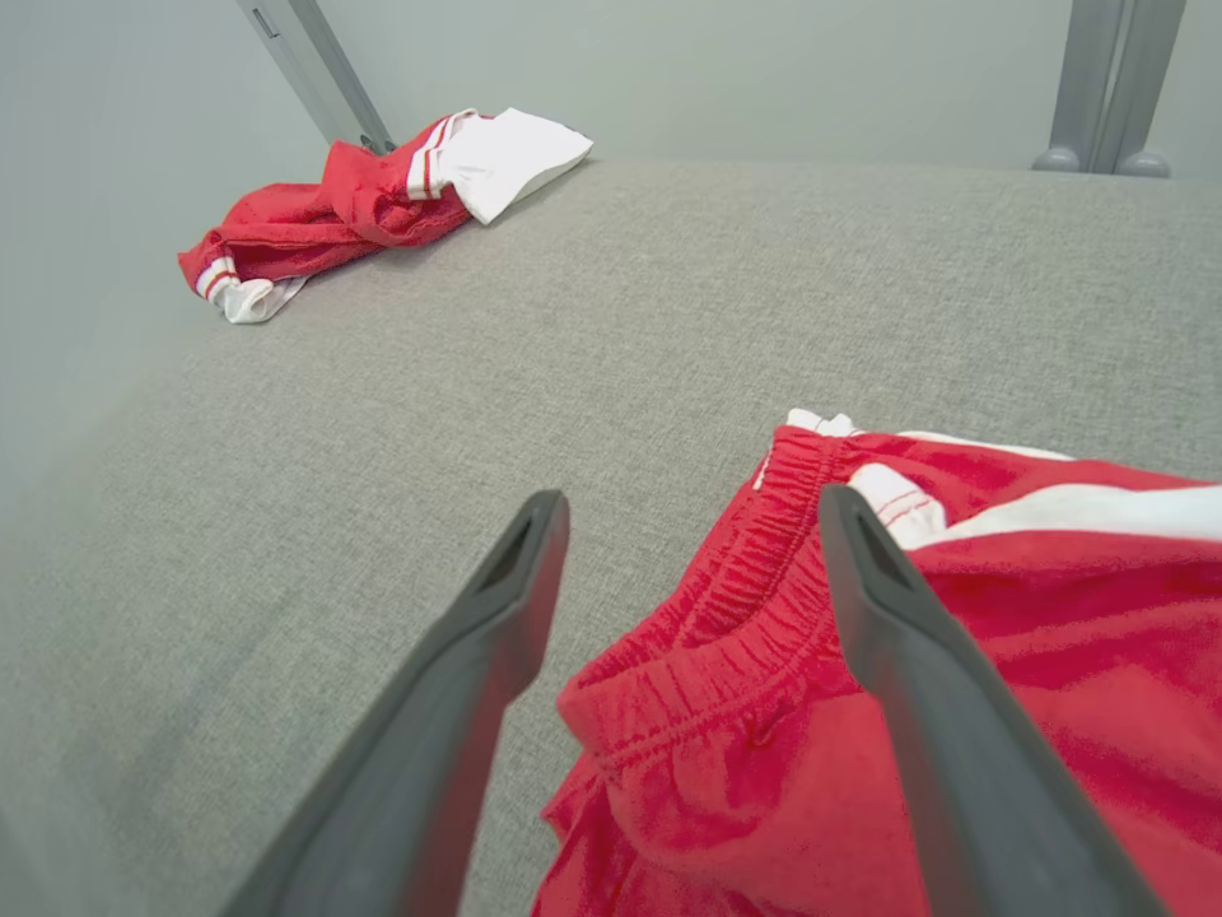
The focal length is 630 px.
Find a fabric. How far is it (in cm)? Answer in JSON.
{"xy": [208, 583], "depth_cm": 26.8}
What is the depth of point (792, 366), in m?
0.248
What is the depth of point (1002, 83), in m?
0.532
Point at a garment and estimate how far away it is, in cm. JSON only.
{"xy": [390, 201], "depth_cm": 38.1}
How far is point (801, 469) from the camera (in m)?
0.173
